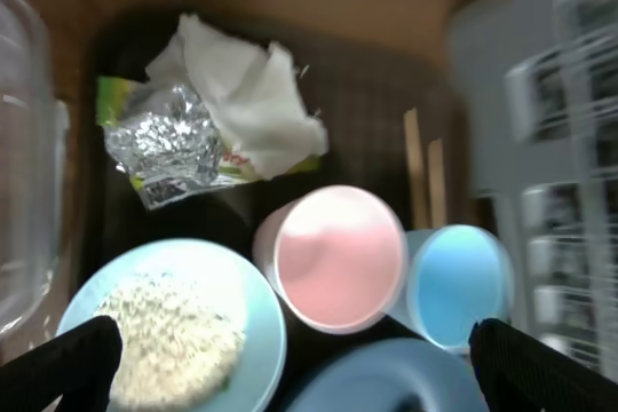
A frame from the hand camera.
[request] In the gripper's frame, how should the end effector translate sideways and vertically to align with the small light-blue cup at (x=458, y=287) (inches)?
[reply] The in-plane displacement from the gripper axis to the small light-blue cup at (x=458, y=287) amounts to 4.4 in right and 3.6 in down.
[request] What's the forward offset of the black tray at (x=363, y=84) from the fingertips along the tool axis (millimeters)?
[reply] The black tray at (x=363, y=84): 244 mm.
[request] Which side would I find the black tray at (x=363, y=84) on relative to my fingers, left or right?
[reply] Right!
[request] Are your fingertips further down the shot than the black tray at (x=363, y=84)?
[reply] Yes.
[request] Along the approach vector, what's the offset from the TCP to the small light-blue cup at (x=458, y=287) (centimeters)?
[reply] Roughly 13.6 cm.
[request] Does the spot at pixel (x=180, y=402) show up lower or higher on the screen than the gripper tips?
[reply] The spot at pixel (x=180, y=402) is lower in the image.
